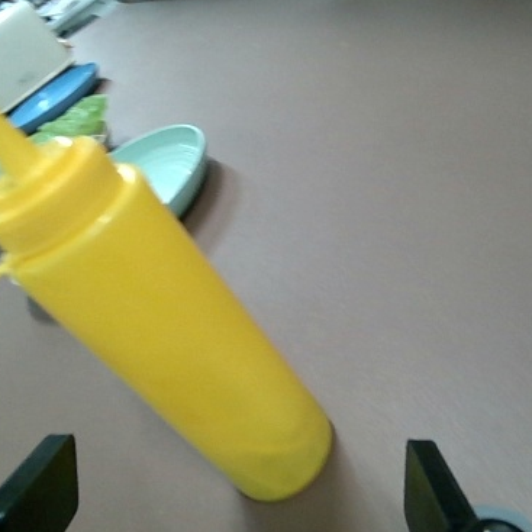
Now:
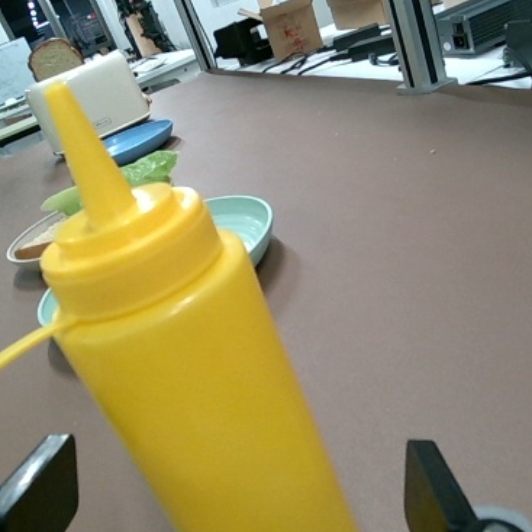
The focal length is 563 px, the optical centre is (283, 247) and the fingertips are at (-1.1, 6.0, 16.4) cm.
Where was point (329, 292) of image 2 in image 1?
[266, 198]
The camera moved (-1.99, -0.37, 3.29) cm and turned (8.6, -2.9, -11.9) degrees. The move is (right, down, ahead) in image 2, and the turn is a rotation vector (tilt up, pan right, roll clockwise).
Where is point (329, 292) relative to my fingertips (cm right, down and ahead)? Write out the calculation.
Same point in image 1: (266, 198)
Lens distortion: small
Corrected for the turn = (266, 198) rotated by (-8.6, 2.9, 11.9) degrees = (296, 283)
Parallax in x = 296 - 329 = -33 px
Pixels from centre = 296 - 283 = 13 px
Depth = (focal length * move right - pixels from centre * move ahead) / parallax = (563 * (-1.99) - 13 * 3.29) / (-33) = (-1120.37 - 42.77) / (-33) = -1163.14 / (-33) = 35.2 cm
Right of the camera = (x - centre x) * depth / focal length = (329 - 283) * 35.2 / 563 = 2.9 cm
Down from the camera = (y - centre y) * depth / focal length = (292 - 247) * 35.2 / 563 = 2.8 cm
Offset = (right, down, depth) - fingertips = (2.9, 2.8, 35.2) - (-1.1, 6.0, 16.4) = (4.0, -3.2, 18.8) cm
If I closed now, would that point be between the fingertips? no
